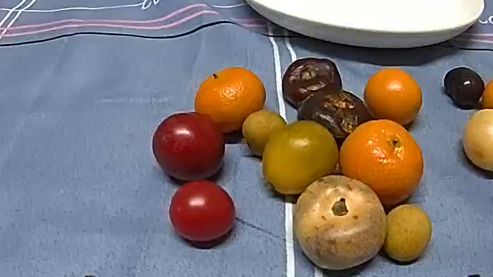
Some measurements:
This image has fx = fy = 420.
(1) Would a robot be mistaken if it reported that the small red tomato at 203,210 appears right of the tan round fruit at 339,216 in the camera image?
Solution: yes
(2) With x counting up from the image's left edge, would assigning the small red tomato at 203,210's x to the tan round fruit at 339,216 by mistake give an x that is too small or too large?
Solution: too small
